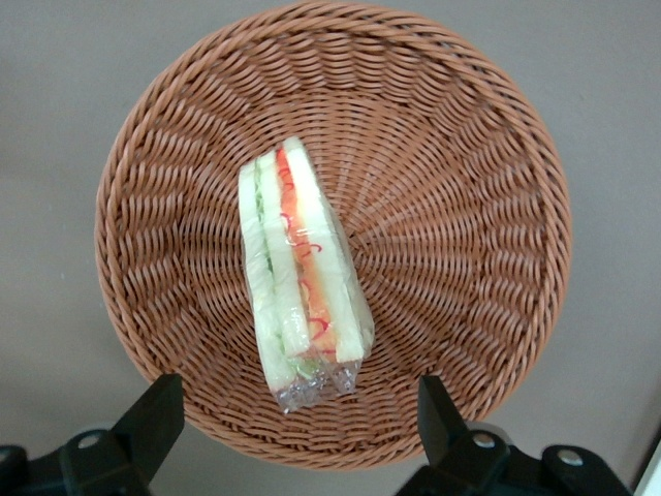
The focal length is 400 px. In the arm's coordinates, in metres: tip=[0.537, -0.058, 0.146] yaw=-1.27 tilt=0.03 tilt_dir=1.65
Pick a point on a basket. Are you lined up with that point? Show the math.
Basket: pixel (466, 208)
Where the gripper would land: (307, 362)
Offset right in the image ≈ 0.103 m
Offset up in the image ≈ 0.062 m
Image right, in the arm's axes = (cos(yaw), sin(yaw)) = (cos(-1.27), sin(-1.27)) = (0.296, -0.955)
Image up, in the arm's axes = (-sin(yaw), cos(yaw)) = (0.955, 0.296)
Move = offset right * image right + offset up * image up = 0.103 * (0.296, -0.955) + 0.062 * (0.955, 0.296) = (0.090, -0.080) m
Target = tip + move = (0.537, -0.058) + (0.090, -0.080) = (0.627, -0.138) m
Length of the move = sqrt(0.090^2 + (-0.080)^2) = 0.120 m
Lined up (within 0.02 m)? 0.120 >= 0.02, so no
